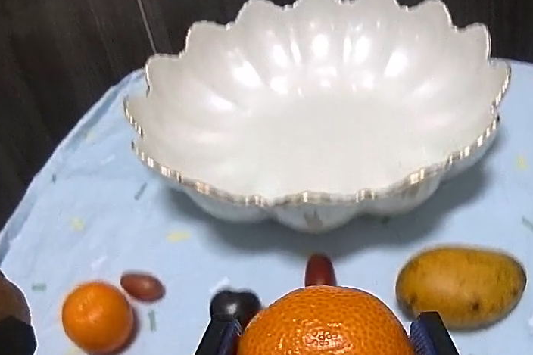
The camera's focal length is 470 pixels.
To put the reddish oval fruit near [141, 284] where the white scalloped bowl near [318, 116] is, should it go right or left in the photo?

right

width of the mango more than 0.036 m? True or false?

true

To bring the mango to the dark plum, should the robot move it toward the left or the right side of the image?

left

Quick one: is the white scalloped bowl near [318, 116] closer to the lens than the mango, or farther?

farther

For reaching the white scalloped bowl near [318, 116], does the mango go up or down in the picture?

up

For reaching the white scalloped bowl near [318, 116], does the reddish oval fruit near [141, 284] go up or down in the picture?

up

